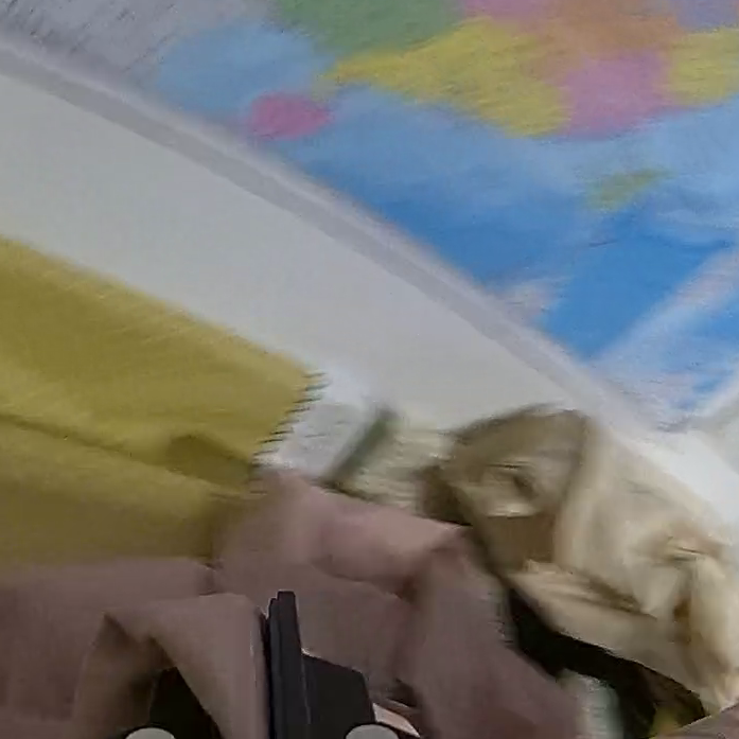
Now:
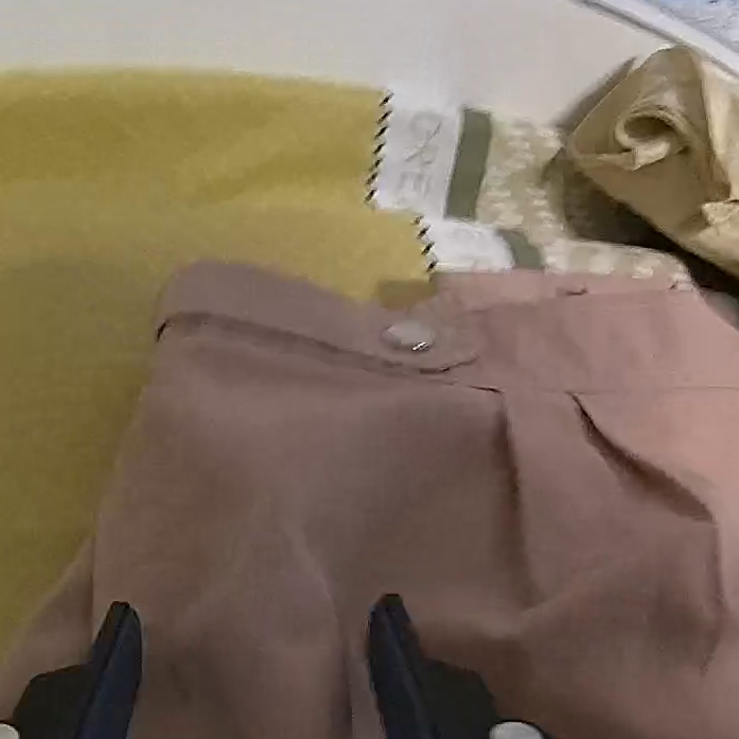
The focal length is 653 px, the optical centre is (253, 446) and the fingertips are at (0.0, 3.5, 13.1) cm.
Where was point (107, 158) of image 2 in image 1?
[55, 355]
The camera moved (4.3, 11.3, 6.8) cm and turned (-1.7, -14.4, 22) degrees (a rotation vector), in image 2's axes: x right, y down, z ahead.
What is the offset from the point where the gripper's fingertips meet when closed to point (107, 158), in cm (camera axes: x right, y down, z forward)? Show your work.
Same point in image 1: (55, 355)
Lens distortion: too large to triangulate
Depth by eye ≈ 30.7 cm
Right of the camera ≈ -7.5 cm
Down from the camera ≈ -14.8 cm
Offset = (right, down, depth) - fingertips = (-7.5, -14.8, 30.7) - (0.0, 3.5, 13.1) = (-7.5, -18.3, 17.6) cm
Between the fingers? no
